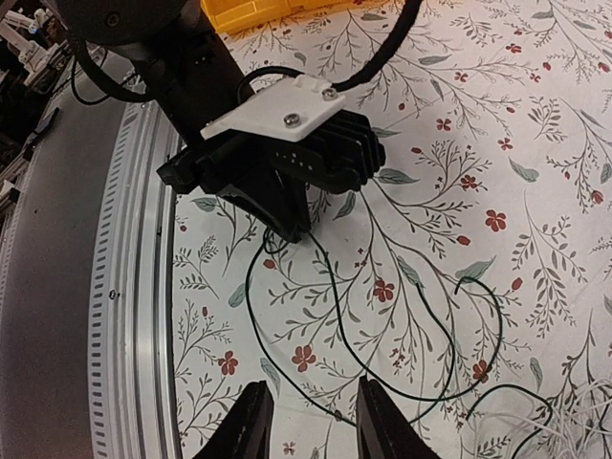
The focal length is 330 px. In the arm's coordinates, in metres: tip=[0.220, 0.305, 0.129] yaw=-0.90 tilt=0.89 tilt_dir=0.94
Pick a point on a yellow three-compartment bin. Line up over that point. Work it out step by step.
Yellow three-compartment bin: pixel (230, 16)
Spot straight below the gripper: (368, 374)
Gap right in the image ≈ -0.128 m
Gap up in the image ≈ 0.416 m
Image right, in the arm's axes = (cos(yaw), sin(yaw)) = (cos(-0.90), sin(-0.90)) = (0.622, -0.783)
Image up, in the arm's axes = (-sin(yaw), cos(yaw)) = (0.783, 0.622)
Move = gap right × image right + gap up × image up = -0.128 × (0.622, -0.783) + 0.416 × (0.783, 0.622) = (0.246, 0.359) m
Goal = tip + move = (0.220, 0.305) + (0.246, 0.359) = (0.466, 0.664) m
Distance to move = √(0.246² + 0.359²) = 0.435 m
Lined up to begin with (within 0.02 m)? 0.435 ≥ 0.02, so no
